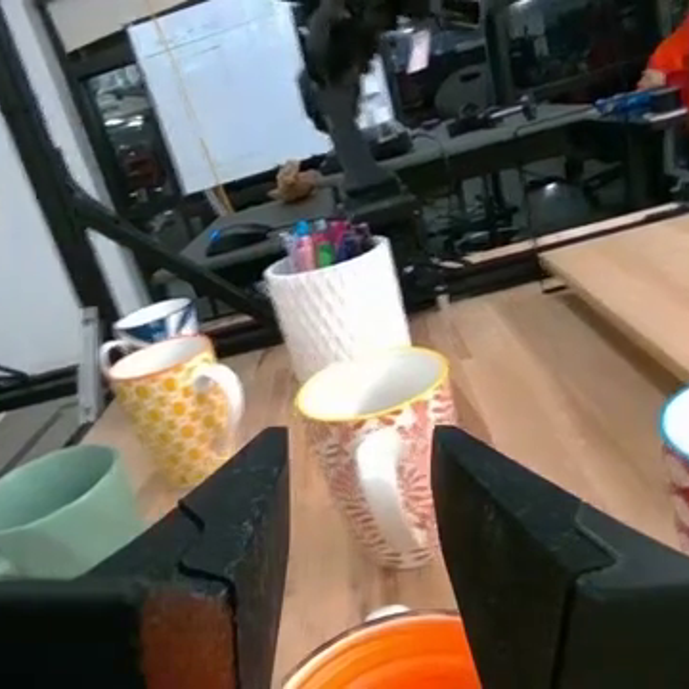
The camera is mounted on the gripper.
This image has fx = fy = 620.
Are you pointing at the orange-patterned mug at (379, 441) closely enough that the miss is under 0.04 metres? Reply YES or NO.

NO

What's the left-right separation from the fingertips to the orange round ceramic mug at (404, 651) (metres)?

right: 0.018 metres

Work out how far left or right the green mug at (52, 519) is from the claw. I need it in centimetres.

left: 14.3 centimetres

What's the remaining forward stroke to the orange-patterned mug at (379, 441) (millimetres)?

172 millimetres

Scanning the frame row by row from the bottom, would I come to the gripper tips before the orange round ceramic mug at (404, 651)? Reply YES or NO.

NO

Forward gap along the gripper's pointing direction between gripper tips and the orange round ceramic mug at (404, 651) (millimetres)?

45 millimetres

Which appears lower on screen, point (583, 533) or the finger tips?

point (583, 533)

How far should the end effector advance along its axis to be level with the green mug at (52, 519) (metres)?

0.170 metres

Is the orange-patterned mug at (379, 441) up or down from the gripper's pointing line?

down

